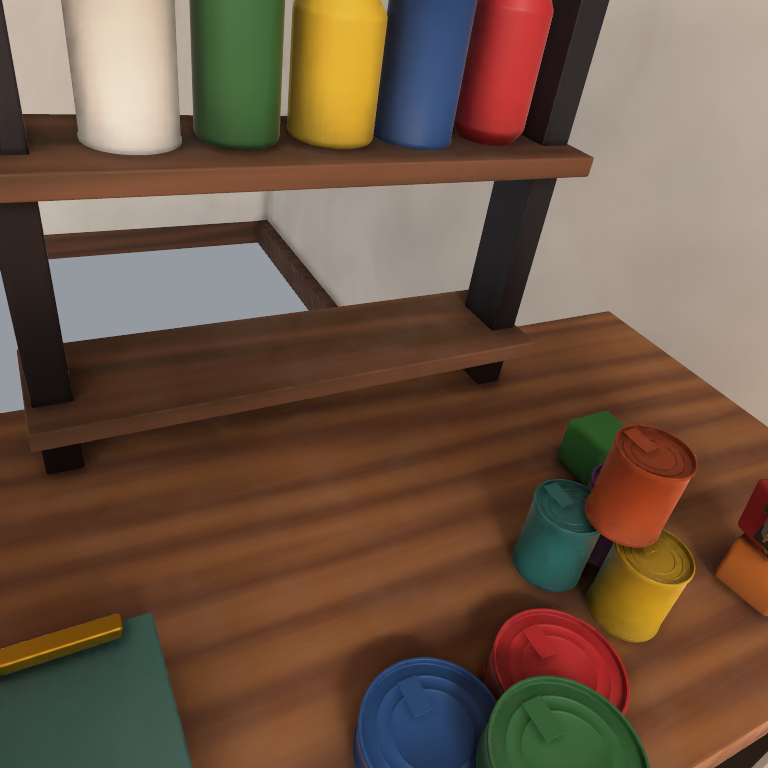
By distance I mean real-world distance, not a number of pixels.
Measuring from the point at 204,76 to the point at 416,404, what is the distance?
0.379 metres

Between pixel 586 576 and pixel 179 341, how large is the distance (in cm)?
41.3

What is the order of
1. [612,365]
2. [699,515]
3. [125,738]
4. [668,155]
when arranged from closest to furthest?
[125,738] → [699,515] → [612,365] → [668,155]

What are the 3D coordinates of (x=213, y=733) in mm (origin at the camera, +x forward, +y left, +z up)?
(406, 105, -215)

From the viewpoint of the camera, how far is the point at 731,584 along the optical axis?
550 mm

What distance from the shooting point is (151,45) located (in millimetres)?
403

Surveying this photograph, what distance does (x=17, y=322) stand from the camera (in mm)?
467

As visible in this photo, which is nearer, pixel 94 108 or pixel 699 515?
pixel 94 108

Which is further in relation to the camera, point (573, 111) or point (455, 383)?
point (455, 383)

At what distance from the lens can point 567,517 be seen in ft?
1.654

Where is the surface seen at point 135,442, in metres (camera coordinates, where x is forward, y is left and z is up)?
(0.599, 0.226, -0.053)

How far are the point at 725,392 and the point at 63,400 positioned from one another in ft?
2.985

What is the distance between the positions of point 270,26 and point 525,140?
26.2 centimetres

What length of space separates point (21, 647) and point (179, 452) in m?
0.248

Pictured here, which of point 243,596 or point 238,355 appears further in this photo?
point 238,355

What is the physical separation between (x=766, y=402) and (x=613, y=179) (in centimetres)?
44.2

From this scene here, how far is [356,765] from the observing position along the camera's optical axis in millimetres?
399

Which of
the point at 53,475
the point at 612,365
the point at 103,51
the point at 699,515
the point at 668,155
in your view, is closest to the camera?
the point at 103,51

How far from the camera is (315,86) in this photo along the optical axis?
47.1 centimetres

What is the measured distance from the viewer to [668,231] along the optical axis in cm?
104.2

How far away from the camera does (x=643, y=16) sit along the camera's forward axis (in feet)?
3.333

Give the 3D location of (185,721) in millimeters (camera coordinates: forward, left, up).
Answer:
(409, 123, -209)

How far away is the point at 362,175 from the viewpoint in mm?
488
